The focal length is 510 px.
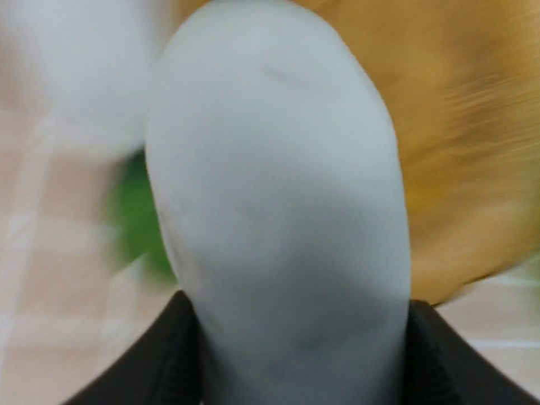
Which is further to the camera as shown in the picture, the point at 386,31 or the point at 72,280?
the point at 386,31

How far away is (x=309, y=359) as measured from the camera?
0.10 metres

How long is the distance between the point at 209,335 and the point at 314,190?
3.7cm

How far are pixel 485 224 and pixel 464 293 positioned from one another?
0.05m

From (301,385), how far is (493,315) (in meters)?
0.28

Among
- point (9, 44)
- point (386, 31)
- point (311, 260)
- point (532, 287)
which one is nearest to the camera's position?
point (311, 260)

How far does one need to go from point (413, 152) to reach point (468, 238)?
0.06 meters

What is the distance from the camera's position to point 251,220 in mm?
101

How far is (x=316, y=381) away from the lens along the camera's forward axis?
0.345ft

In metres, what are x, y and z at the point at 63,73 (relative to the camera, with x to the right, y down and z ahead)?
(-0.099, -0.062, 0.250)

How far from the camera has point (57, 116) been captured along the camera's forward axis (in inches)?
9.80

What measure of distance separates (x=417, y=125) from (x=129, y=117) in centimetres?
17.4

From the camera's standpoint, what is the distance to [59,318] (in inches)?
9.56

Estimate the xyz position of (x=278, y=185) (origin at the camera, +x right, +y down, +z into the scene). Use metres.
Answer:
(0.002, -0.003, 0.099)

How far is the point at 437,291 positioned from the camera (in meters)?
0.29

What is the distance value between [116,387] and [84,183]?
0.19m

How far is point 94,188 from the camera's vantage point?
0.25 metres

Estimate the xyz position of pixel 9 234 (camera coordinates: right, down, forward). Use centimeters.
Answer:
(-11.9, 1.5, 23.8)

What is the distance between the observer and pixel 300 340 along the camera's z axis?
103 millimetres

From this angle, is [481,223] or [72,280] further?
[481,223]

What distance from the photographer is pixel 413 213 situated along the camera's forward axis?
313 mm

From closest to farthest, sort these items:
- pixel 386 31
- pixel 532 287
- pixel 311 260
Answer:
pixel 311 260 < pixel 386 31 < pixel 532 287

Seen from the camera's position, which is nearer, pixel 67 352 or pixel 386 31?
pixel 67 352
